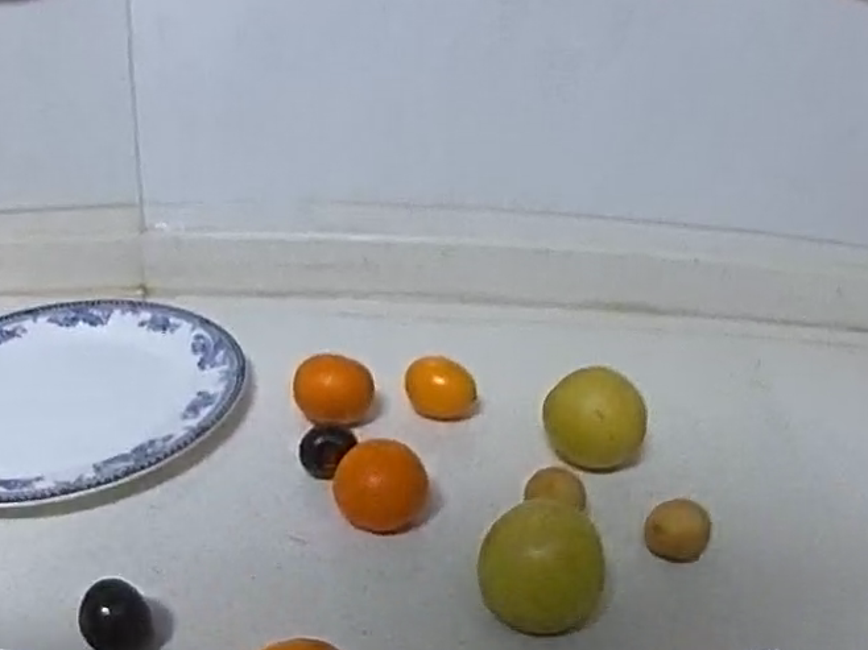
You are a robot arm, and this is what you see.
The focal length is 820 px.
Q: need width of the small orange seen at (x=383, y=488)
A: About 3.8 cm
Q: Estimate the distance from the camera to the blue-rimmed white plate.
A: About 42.0 cm
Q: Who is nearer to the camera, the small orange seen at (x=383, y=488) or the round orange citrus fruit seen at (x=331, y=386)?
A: The small orange
